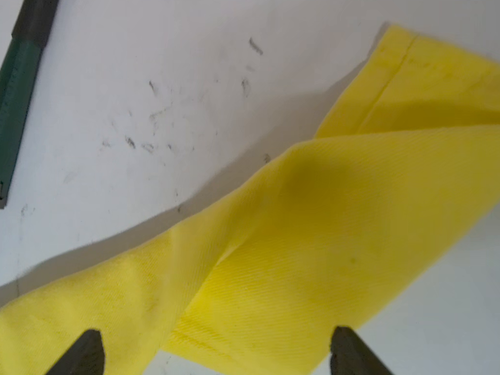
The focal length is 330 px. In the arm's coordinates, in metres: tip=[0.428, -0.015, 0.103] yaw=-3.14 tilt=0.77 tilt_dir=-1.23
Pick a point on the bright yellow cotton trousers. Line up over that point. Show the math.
Bright yellow cotton trousers: pixel (291, 261)
Spot straight below the gripper: (258, 309)
Offset right in the image ≈ 0.018 m
Offset up in the image ≈ 0.022 m
Image right, in the arm's axes = (cos(yaw), sin(yaw)) = (cos(-3.14), sin(-3.14)) = (-1.000, -0.002)
Image up, in the arm's axes = (-sin(yaw), cos(yaw)) = (0.002, -1.000)
Move = offset right * image right + offset up * image up = 0.018 * (-1.000, -0.002) + 0.022 * (0.002, -1.000) = (-0.018, -0.022) m
New position = tip + move = (0.428, -0.015) + (-0.018, -0.022) = (0.410, -0.037) m
Length of the move = sqrt((-0.018)^2 + (-0.022)^2) = 0.028 m
Lined up before moving (within 0.02 m)? 0.028 >= 0.02, so no
